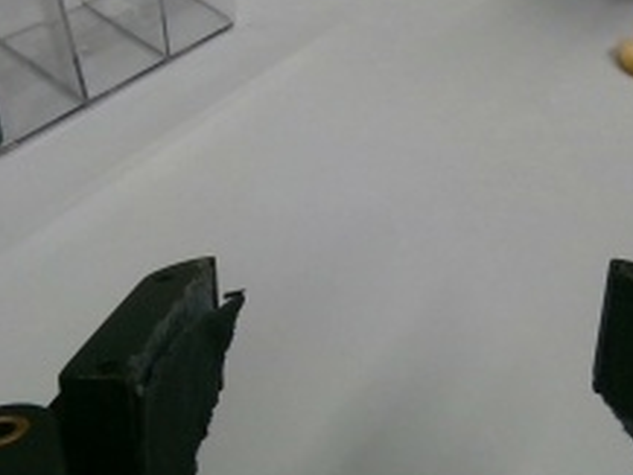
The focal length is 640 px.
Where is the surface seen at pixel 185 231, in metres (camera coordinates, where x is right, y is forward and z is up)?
(-0.045, 0.221, 0.002)

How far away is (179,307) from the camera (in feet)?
0.282

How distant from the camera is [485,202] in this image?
9.46 inches

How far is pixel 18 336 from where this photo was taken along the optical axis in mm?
191

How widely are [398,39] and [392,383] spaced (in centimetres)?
17.9

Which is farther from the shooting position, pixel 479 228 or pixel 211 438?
pixel 479 228

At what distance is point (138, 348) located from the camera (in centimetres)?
7.3

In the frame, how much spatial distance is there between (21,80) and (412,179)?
0.472 ft

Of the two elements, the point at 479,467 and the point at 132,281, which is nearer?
the point at 479,467

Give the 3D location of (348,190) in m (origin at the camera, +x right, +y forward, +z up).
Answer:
(0.012, 0.238, 0.017)

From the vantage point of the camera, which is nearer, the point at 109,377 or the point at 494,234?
the point at 109,377

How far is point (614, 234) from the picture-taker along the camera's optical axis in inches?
9.23

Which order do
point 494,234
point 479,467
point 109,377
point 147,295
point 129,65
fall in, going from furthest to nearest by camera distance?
point 129,65 > point 494,234 > point 479,467 > point 147,295 > point 109,377

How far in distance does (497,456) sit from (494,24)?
225mm

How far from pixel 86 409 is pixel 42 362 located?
0.131 metres

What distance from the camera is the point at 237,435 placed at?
0.176 m

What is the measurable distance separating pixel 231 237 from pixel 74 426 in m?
0.153

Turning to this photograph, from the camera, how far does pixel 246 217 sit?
227 millimetres

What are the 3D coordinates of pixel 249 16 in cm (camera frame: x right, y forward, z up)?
(-3.1, 30.5, 10.4)

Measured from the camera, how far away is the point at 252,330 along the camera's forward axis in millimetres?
198

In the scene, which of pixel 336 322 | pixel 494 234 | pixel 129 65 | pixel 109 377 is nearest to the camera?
pixel 109 377

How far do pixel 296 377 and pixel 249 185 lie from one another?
0.262ft

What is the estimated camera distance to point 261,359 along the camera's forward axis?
7.55 inches
